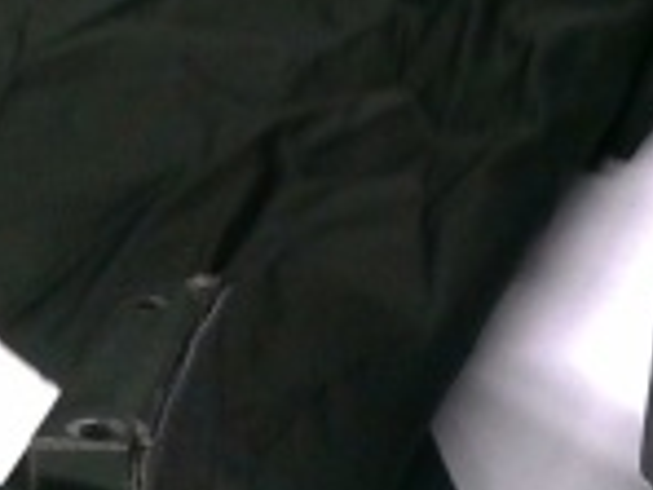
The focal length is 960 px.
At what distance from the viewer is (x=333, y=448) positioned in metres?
0.120

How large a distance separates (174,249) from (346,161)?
0.034m

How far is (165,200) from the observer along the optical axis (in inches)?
6.86

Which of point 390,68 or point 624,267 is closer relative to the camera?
point 624,267

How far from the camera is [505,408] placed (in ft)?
0.419

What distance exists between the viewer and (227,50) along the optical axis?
18.8 centimetres

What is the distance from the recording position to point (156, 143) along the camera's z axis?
0.599 ft

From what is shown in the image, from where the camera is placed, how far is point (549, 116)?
0.133m

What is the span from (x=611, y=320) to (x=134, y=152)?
0.097m

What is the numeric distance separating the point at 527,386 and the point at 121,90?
108mm

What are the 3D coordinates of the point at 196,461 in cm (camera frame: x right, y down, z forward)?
(-1.1, 1.9, 8.5)

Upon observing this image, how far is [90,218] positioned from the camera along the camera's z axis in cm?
18.1

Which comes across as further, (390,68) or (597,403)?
(390,68)

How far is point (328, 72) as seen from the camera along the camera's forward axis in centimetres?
17.2

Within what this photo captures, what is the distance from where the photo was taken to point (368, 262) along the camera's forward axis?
5.49 inches

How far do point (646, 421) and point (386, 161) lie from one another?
6.1 centimetres

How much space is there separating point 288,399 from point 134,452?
6.3 cm

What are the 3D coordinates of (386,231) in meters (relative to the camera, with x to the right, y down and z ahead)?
(0.009, -0.002, 0.142)

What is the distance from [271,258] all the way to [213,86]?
0.147 ft

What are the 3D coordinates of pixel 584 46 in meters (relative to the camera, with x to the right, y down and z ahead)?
(0.037, -0.028, 0.137)
